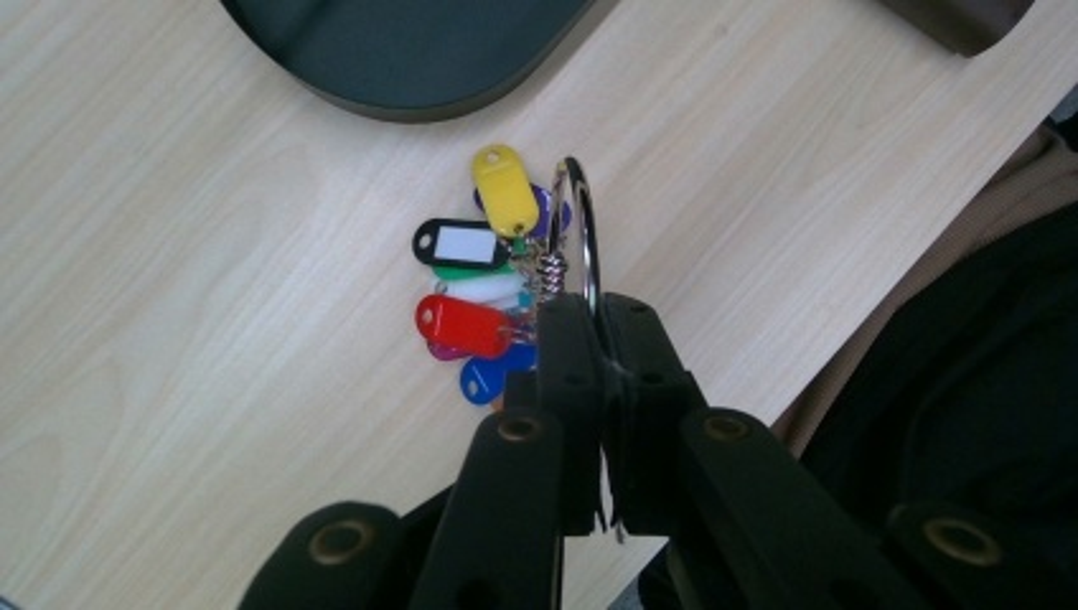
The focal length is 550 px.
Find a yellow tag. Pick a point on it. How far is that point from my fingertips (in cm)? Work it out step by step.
Where the fingertips would meet: pixel (589, 336), depth ~ 11.2 cm
Yellow tag: pixel (499, 174), depth ~ 23.5 cm
Ahead = object depth - fingertip depth = 23.5 - 11.2 = 12.3 cm
Right of the fingertips ~ -2.6 cm
Down from the fingertips ~ -6.2 cm
Straight-line distance = sqrt(ahead**2 + right**2 + down**2) = sqrt(12.3**2 + (-2.6)**2 + (-6.2)**2) = 14.0 cm
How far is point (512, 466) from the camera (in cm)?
6.4
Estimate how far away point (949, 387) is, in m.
0.315
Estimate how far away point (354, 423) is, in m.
0.253
